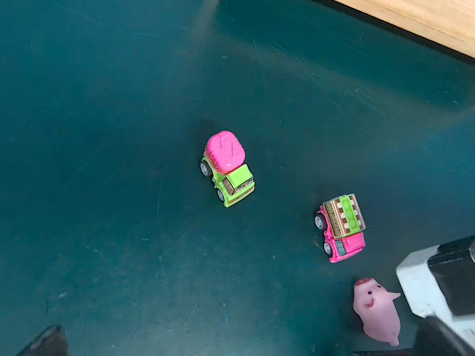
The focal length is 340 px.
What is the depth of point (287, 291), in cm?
28.3
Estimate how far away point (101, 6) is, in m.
0.296
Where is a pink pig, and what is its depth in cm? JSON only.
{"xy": [374, 309], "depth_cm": 27.8}
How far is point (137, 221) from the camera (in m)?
0.258
